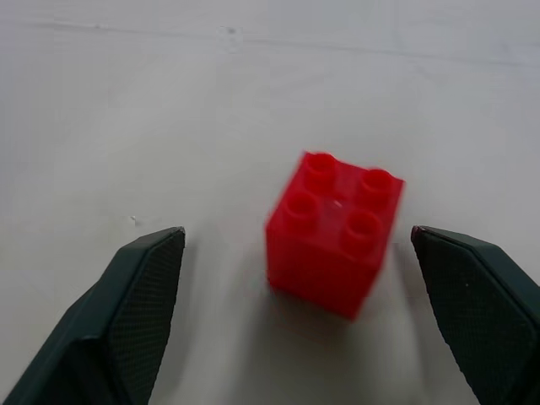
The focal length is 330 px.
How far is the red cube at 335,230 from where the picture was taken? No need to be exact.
I'd say 8 cm.

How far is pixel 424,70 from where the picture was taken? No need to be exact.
I'd say 18 cm.

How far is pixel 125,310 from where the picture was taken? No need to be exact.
I'd say 6 cm.

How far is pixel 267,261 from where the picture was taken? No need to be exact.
I'd say 10 cm.

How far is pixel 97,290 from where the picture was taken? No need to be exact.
I'd say 6 cm.

